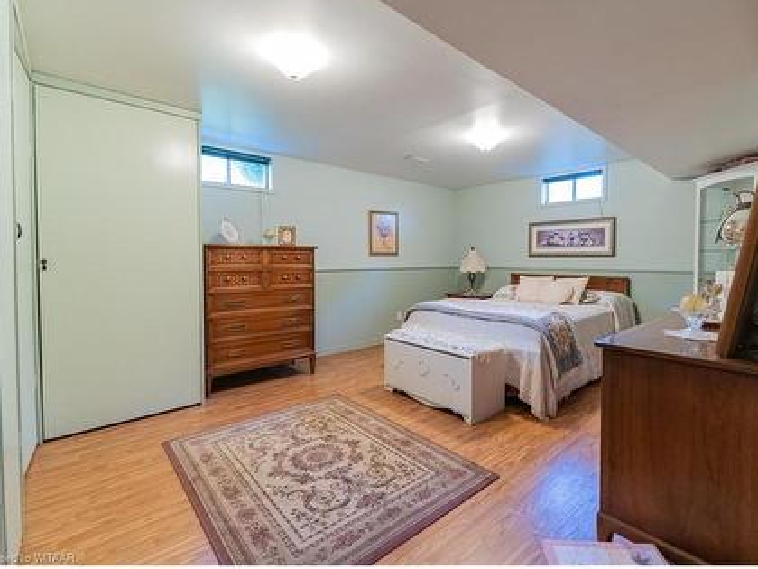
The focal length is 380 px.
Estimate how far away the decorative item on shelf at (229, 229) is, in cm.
359.6
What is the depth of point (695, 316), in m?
1.61
